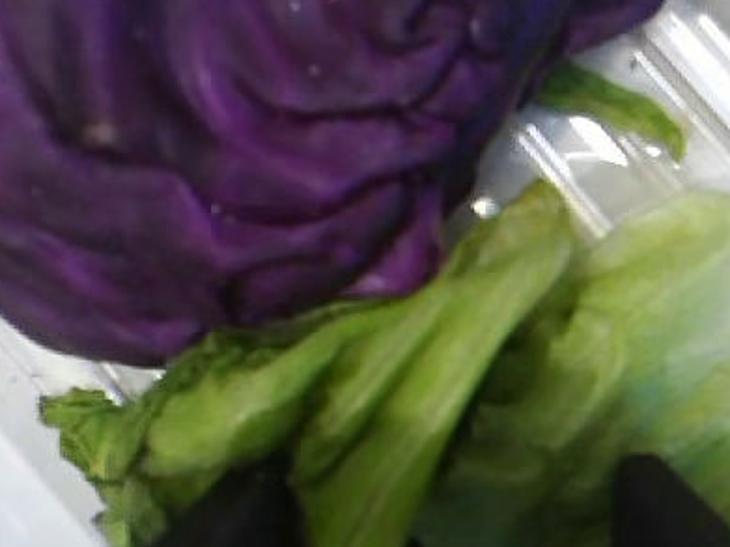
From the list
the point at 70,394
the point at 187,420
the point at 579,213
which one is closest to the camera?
the point at 187,420

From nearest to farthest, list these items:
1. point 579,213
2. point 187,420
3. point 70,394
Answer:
point 187,420, point 579,213, point 70,394

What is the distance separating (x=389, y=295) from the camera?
113mm

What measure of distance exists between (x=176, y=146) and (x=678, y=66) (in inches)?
2.91

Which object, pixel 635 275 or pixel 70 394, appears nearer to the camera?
pixel 635 275

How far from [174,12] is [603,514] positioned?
8.0 cm

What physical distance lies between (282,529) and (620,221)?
67mm

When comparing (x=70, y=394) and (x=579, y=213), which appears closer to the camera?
(x=579, y=213)

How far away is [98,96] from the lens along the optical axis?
4.30 inches

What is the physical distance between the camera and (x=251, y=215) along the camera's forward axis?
4.37 inches

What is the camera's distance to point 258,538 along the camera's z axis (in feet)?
0.338

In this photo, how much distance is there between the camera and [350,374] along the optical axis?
10.5 cm

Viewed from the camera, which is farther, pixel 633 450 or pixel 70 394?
pixel 70 394

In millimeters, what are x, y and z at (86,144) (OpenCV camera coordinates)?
(-32, -15, 111)

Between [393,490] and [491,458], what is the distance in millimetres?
14

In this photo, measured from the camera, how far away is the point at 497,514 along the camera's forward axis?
109 millimetres

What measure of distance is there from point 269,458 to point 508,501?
29mm

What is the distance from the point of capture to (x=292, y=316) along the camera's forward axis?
0.115 m

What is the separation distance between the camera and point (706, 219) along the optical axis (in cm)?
11.8

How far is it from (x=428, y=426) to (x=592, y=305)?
2.8 cm

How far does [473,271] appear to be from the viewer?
0.110 m

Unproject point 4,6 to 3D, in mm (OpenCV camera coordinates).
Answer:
(-41, -30, 109)

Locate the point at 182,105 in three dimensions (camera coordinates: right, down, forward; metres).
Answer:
(-0.021, -0.020, 0.110)
